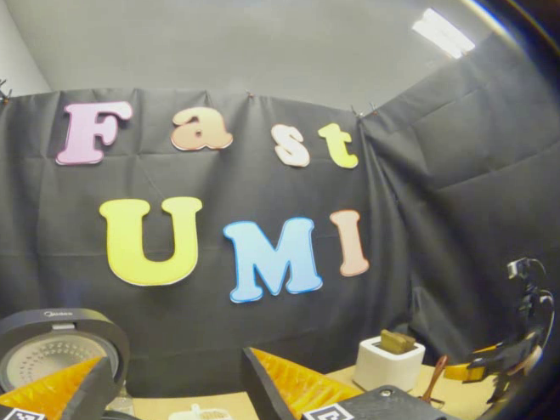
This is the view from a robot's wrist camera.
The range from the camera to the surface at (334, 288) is one hundred eight centimetres.
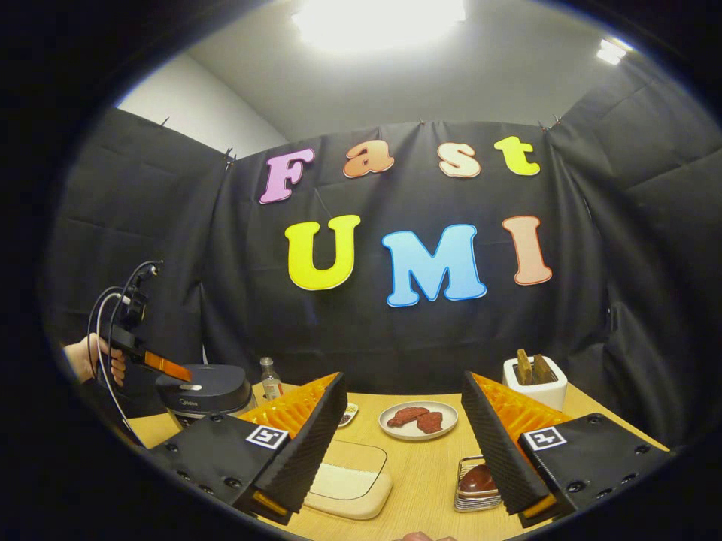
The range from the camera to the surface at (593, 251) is sixty centimetres.
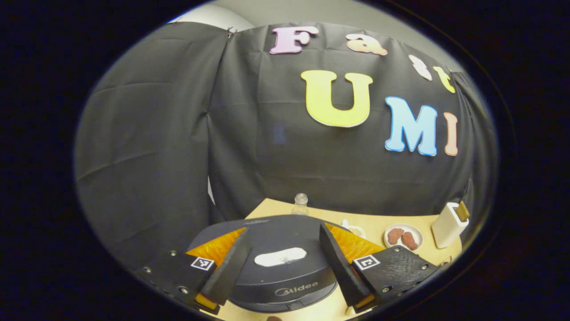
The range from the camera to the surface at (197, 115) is sixty-two centimetres.
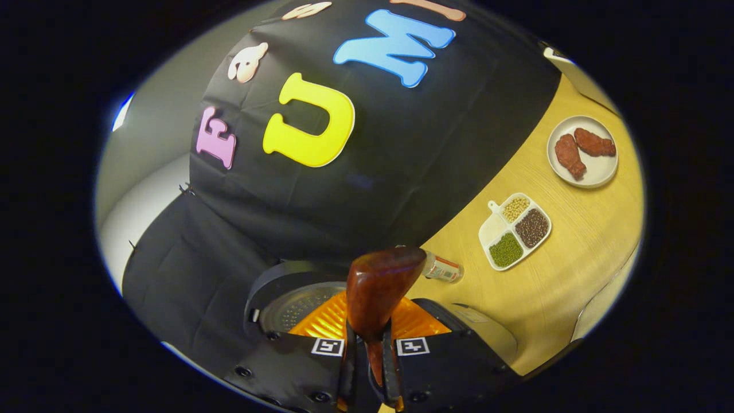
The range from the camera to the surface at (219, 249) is seventy-five centimetres.
